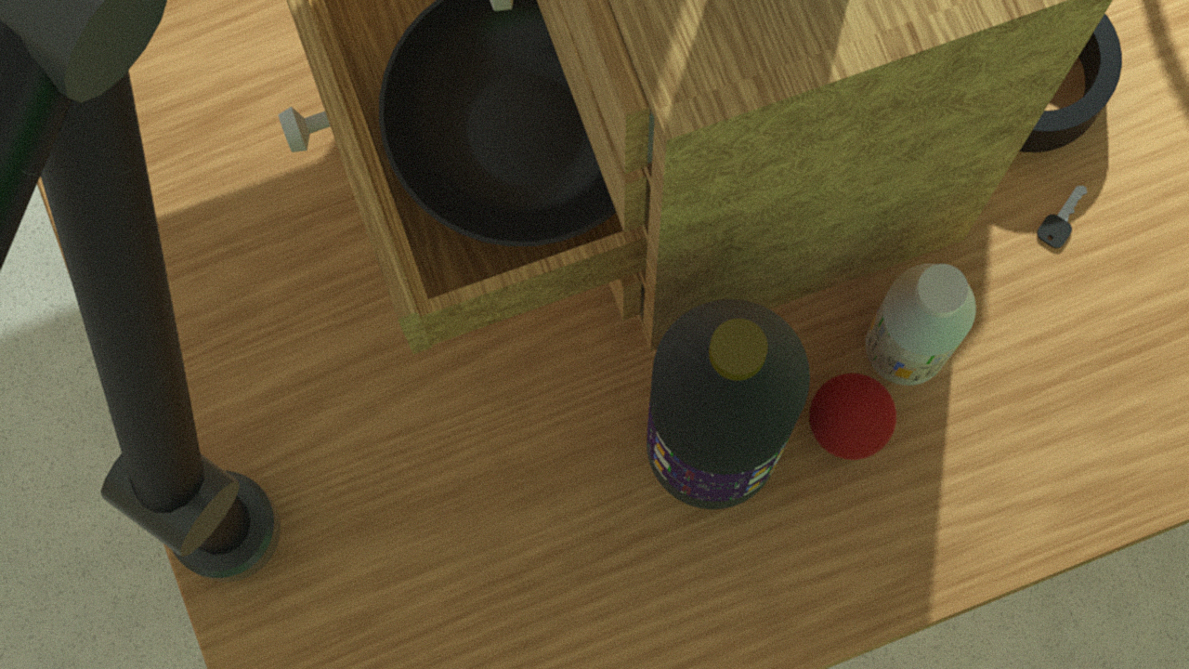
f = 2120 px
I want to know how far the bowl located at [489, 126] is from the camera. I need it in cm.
131 cm
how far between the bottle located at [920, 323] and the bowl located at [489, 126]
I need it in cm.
29 cm
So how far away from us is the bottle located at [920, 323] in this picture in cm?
129 cm
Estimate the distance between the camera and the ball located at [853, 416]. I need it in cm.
135 cm
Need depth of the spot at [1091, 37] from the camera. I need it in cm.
142 cm
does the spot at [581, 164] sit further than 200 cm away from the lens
Nope
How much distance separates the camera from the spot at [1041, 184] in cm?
144 cm
